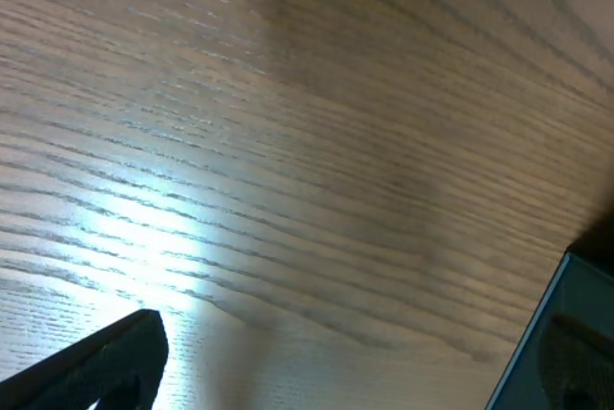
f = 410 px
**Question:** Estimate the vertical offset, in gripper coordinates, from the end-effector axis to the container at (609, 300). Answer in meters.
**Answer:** down: 0.094

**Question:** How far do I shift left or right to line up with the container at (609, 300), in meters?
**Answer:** right: 0.157

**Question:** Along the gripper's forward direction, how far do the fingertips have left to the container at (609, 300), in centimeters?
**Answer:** 11.8

